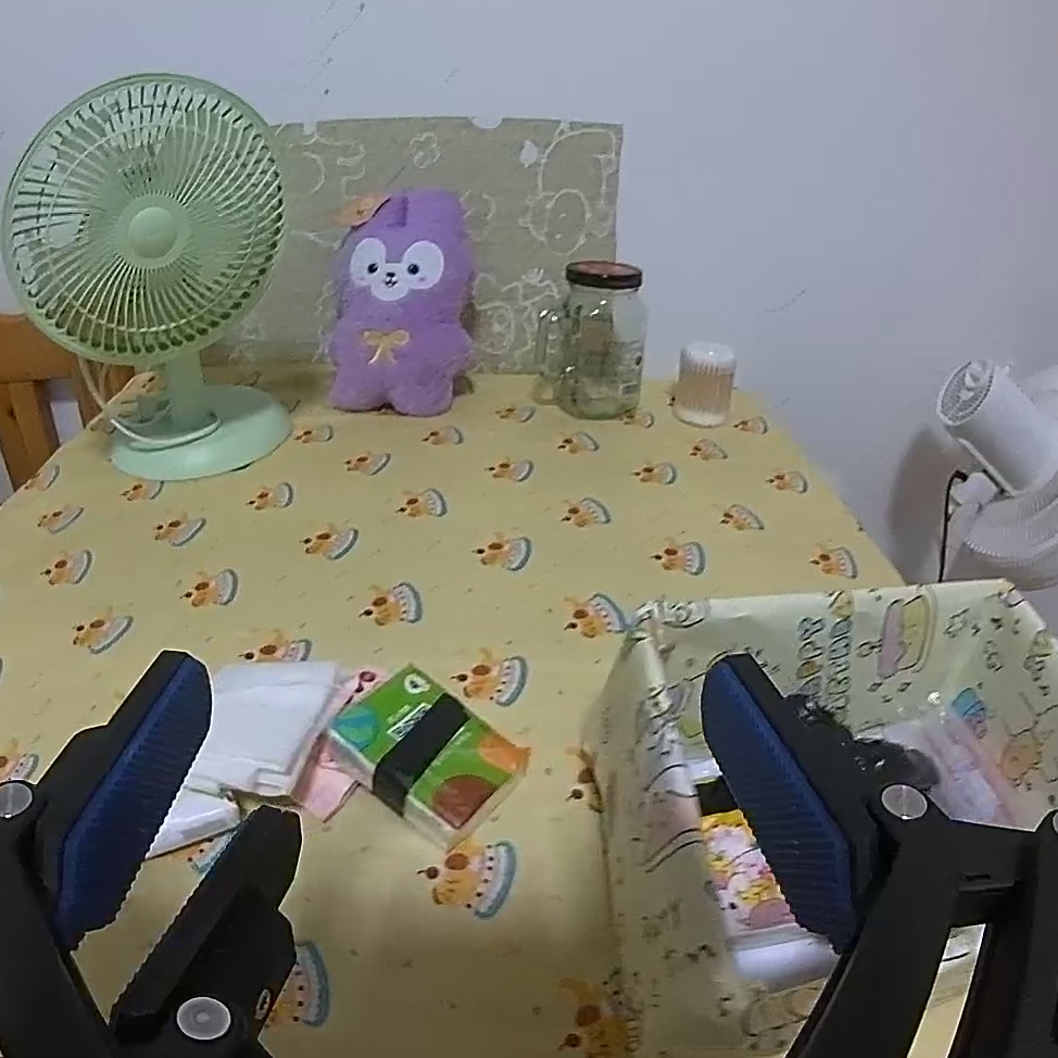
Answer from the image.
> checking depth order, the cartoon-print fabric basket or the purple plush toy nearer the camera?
cartoon-print fabric basket
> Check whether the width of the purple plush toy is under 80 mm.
no
